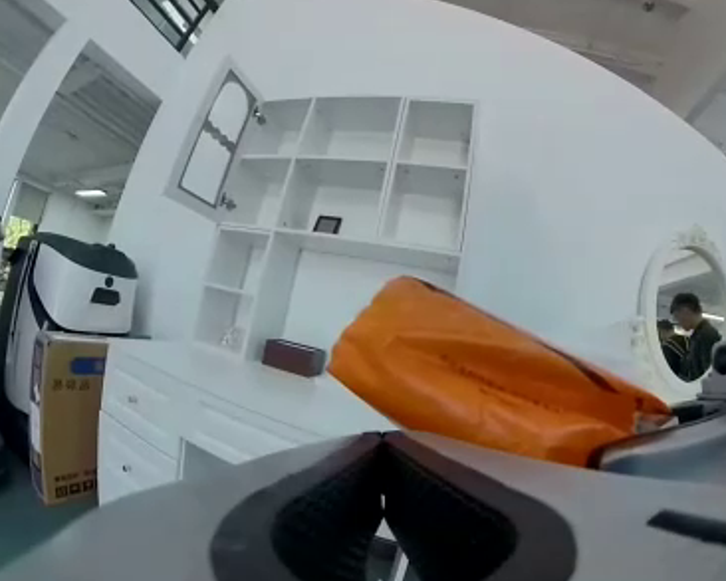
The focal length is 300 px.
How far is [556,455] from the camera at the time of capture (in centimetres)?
10.2

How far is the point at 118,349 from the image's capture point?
0.771m

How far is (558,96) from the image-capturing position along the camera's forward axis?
113.0 cm

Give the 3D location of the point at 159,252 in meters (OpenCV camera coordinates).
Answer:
(-1.217, -0.222, 1.604)

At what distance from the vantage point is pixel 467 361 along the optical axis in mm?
132

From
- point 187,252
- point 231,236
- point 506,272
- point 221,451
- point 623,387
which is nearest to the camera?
point 623,387

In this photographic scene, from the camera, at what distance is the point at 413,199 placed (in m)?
1.232

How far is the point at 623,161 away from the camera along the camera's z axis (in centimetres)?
101.9

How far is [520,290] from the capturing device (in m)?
1.061

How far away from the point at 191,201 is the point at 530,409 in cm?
121.2

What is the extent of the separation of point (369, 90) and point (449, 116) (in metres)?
0.521

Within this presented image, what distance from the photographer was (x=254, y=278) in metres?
1.377

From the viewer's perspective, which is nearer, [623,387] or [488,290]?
[623,387]

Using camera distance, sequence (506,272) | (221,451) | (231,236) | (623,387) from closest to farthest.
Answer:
1. (623,387)
2. (221,451)
3. (506,272)
4. (231,236)

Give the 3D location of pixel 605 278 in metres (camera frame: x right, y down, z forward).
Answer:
(0.959, -0.045, 0.984)

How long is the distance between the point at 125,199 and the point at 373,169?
1.890 metres

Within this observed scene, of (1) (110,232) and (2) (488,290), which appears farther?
(1) (110,232)

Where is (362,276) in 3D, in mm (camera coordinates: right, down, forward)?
(-4, -58, 1241)

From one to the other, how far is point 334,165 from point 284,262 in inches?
17.50

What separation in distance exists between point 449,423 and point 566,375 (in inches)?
2.28

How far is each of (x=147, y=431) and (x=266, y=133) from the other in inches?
52.28

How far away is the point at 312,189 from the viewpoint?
1.315 meters

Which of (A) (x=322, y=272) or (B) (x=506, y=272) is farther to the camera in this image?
(A) (x=322, y=272)
